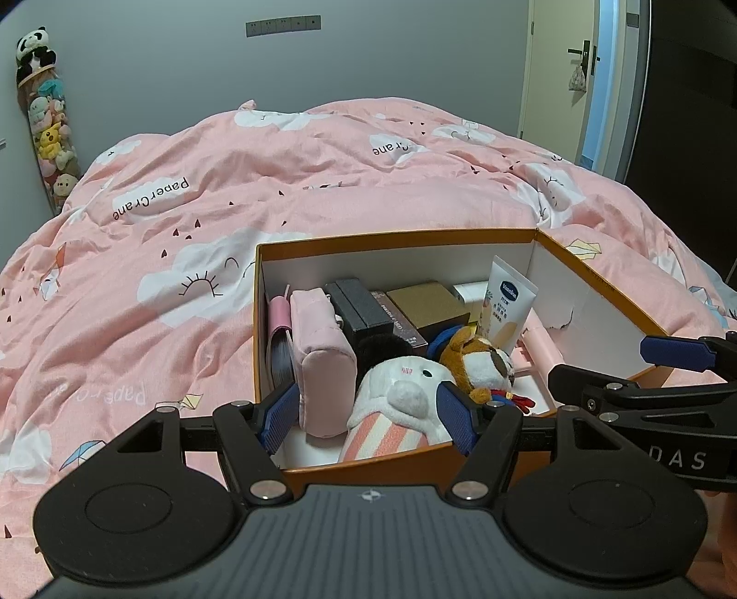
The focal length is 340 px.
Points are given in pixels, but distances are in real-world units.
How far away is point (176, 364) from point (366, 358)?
0.705ft

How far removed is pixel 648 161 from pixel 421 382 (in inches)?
81.74

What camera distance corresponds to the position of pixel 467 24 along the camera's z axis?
5.359ft

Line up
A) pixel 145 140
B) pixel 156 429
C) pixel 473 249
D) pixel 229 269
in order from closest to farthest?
pixel 156 429, pixel 473 249, pixel 229 269, pixel 145 140

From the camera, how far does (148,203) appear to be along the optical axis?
1.862 feet

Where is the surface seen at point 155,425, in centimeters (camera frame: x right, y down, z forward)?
(-6.2, 3.4, 8.2)

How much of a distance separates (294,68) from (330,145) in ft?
4.71

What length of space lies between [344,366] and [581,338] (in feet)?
0.81

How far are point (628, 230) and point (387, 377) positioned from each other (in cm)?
46.6

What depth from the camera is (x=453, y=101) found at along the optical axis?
199.5 centimetres

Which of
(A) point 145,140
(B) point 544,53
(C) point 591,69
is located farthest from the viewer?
(B) point 544,53

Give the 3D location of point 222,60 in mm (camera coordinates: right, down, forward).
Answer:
(-842, -1412, 1448)

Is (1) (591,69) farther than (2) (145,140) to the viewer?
Yes

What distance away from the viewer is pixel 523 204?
461 mm

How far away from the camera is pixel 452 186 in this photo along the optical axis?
501 mm

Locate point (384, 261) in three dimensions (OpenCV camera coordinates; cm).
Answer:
(1.3, -4.5, 33.1)

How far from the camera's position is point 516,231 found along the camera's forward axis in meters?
0.35

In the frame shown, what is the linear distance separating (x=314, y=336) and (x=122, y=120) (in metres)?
2.19

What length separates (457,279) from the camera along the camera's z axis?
0.36m

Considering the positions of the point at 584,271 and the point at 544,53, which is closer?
the point at 584,271

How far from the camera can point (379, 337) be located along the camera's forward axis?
0.26 meters

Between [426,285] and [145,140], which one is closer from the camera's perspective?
[426,285]

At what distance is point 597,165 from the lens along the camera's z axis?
164.8 cm
